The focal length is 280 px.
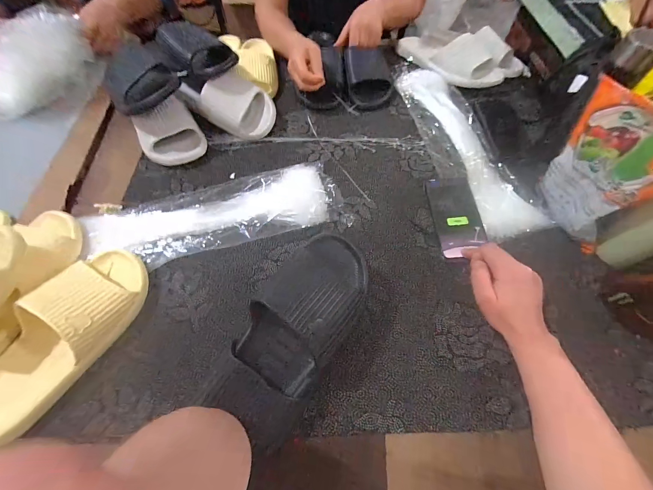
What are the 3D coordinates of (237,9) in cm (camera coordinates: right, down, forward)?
(-46.5, -123.1, 148.4)

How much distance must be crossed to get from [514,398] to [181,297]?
46.6 centimetres

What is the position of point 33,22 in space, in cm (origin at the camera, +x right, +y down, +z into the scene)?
(-61.6, -46.8, 59.7)

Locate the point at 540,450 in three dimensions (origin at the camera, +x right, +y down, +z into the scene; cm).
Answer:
(23.9, 23.0, 31.7)

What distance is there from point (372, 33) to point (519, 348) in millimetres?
679

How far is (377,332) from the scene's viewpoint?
1.293 feet

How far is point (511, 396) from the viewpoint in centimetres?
35.7

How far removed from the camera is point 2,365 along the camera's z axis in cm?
34.6

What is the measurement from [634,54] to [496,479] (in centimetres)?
59.2

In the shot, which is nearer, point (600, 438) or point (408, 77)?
point (600, 438)

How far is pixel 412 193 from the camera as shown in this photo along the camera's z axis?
51.6cm

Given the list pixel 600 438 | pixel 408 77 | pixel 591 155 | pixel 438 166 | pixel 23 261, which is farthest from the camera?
pixel 408 77

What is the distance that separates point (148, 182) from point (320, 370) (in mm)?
437

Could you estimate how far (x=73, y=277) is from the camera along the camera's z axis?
0.366 metres

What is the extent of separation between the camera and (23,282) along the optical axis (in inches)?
13.48

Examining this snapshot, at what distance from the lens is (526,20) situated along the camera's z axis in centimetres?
69.5

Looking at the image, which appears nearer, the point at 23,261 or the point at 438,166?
the point at 23,261

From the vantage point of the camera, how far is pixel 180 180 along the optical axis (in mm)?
520

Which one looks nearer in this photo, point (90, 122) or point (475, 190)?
point (475, 190)

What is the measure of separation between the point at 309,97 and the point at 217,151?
0.231 meters

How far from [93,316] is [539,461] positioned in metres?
0.550

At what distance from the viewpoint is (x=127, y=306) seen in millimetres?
390

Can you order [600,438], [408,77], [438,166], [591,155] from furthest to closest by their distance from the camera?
[408,77] > [438,166] > [591,155] > [600,438]
